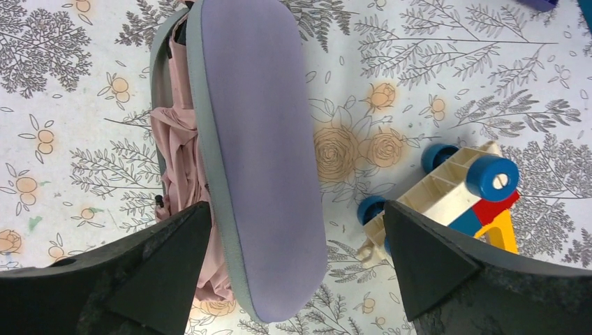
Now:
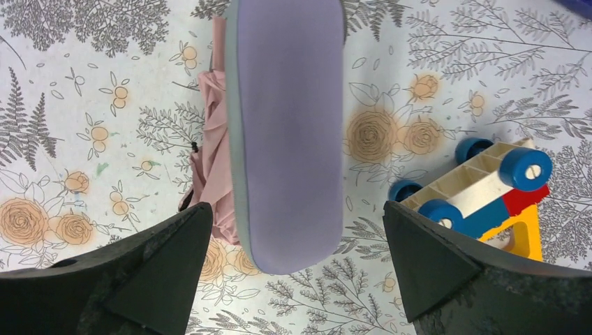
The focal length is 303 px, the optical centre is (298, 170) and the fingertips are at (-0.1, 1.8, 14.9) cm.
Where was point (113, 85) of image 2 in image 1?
[35, 129]
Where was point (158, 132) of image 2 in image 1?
[96, 176]
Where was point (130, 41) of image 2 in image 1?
[49, 78]
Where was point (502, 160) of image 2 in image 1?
[468, 169]
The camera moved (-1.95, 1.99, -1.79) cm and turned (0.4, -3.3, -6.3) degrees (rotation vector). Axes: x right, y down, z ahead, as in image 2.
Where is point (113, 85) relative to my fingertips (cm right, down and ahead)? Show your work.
Same point in image 1: (35, 129)
Lens distortion: small
Without the rotation = (35, 129) rotated by (-0.4, 3.3, 6.3) degrees = (70, 107)
Parallax in x = 70 - 113 = -43 px
Pixels from centre = 70 - 298 = -228 px
Depth = (focal length * move right - pixels from centre * move ahead) / parallax = (303 * (-1.95) - (-228) * (-1.79)) / (-43) = (-590.85 - 408.12) / (-43) = -998.97 / (-43) = 23.2 cm
Right of the camera ≈ -14.4 cm
Down from the camera ≈ -6.6 cm
From the fingertips = (right, down, depth) - fingertips = (-14.4, -6.6, 23.2) - (-0.1, 1.8, 14.9) = (-14.3, -8.4, 8.3) cm
Would closing now pinch that exact spot? no
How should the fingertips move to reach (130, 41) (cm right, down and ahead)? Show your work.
Same point in image 1: (49, 78)
Lens distortion: small
Without the rotation = (49, 78) rotated by (-0.4, 3.3, 6.3) degrees = (88, 60)
Parallax in x = 88 - 130 = -42 px
Pixels from centre = 88 - 298 = -210 px
Depth = (focal length * move right - pixels from centre * move ahead) / parallax = (303 * (-1.95) - (-210) * (-1.79)) / (-42) = (-590.85 - 375.9) / (-42) = -966.75 / (-42) = 23.0 cm
Right of the camera ≈ -12.9 cm
Down from the camera ≈ -10.0 cm
From the fingertips = (right, down, depth) - fingertips = (-12.9, -10.0, 23.0) - (-0.1, 1.8, 14.9) = (-12.8, -11.8, 8.1) cm
Would closing now pinch that exact spot? no
